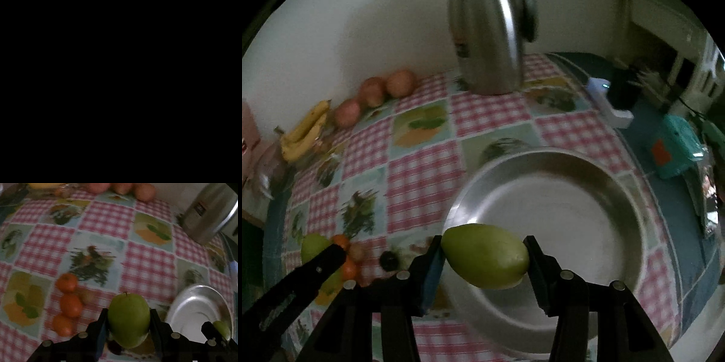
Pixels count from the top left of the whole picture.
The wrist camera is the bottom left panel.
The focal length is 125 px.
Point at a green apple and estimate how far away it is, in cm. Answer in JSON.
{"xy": [128, 318], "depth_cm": 8.9}
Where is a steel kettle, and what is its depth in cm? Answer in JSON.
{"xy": [212, 211], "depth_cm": 24.0}
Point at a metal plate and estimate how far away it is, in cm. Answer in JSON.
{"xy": [192, 310], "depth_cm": 25.1}
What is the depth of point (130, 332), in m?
0.089
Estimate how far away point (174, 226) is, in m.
0.342
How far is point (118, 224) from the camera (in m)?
0.287
